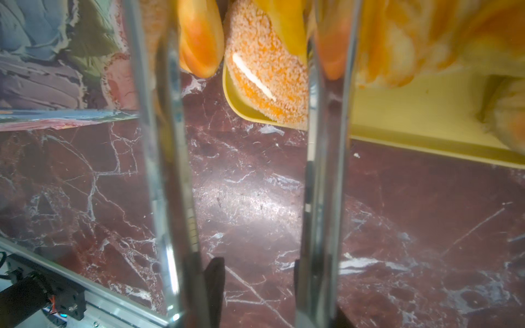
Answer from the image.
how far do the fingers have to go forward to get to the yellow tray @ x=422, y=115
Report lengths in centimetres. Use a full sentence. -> For the fingertips to be even with the yellow tray @ x=422, y=115, the arm must advance 8.8 centimetres.
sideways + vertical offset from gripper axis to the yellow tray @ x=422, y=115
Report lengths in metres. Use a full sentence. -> To center the yellow tray @ x=422, y=115 on the tool axis, the gripper moves 0.132 metres to the right and 0.052 metres up.
